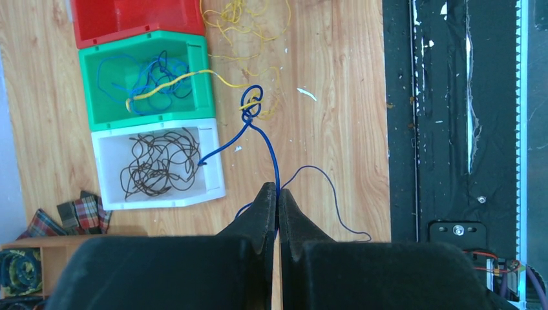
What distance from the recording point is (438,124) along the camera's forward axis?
14.88 inches

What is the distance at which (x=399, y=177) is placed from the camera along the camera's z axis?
40.0cm

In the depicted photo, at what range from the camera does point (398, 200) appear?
40.4cm

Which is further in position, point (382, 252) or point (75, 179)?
point (75, 179)

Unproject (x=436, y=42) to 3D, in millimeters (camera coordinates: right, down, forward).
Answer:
(210, -154, 368)

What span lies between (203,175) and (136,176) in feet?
0.349

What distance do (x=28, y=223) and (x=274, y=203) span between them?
0.691 meters

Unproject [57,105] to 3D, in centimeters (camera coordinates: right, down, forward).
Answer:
(-41.7, -9.9, 52.0)

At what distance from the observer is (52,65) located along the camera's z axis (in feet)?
1.687

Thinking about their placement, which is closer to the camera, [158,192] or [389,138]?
[389,138]

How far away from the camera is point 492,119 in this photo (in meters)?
0.358

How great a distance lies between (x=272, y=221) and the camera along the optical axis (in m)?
0.096

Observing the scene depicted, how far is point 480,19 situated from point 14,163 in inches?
32.83

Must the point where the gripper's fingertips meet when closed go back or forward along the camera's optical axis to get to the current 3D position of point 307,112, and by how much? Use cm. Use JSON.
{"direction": "forward", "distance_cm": 26.6}

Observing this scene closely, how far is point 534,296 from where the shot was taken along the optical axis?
1.217 ft

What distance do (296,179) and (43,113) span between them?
50.4cm

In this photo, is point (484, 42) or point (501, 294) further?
point (501, 294)

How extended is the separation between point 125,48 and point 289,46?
0.236 meters

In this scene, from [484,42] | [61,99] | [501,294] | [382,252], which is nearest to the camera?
[382,252]

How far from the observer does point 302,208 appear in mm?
432

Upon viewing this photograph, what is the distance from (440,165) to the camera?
0.382 meters

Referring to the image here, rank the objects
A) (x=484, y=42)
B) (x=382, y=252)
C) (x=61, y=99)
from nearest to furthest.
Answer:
(x=382, y=252)
(x=484, y=42)
(x=61, y=99)

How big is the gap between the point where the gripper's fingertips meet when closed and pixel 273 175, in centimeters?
28.9

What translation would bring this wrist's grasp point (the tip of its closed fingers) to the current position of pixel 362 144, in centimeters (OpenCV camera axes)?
(12.1, -3.7, 25.4)

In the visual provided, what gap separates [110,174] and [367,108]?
0.398 m

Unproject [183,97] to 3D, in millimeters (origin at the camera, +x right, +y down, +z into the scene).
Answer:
(-153, -97, 447)

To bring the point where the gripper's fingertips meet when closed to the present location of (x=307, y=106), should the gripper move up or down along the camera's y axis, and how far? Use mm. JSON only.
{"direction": "up", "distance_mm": 95}
